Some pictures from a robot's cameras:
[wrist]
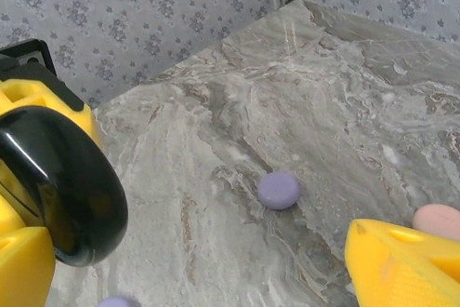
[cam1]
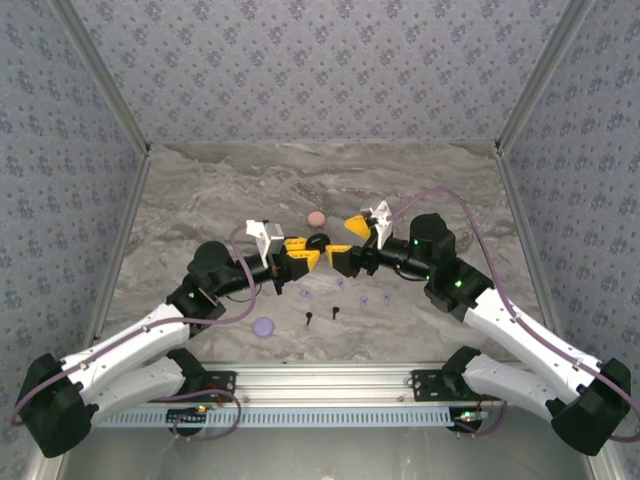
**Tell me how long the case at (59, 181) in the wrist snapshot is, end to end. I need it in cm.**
4.2 cm

